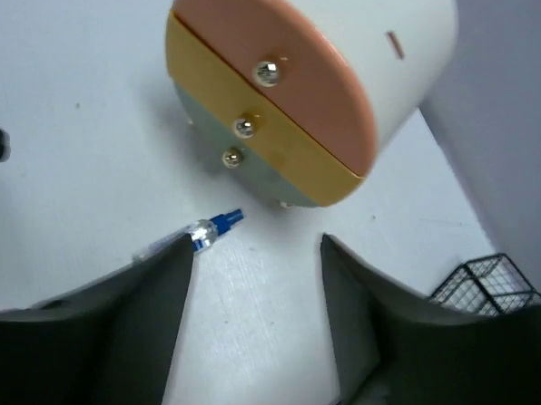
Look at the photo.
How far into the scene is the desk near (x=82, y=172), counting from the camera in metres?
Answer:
0.410
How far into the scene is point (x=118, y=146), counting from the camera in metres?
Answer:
0.431
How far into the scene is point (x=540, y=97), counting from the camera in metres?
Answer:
0.424
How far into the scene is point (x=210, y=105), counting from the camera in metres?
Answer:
0.357
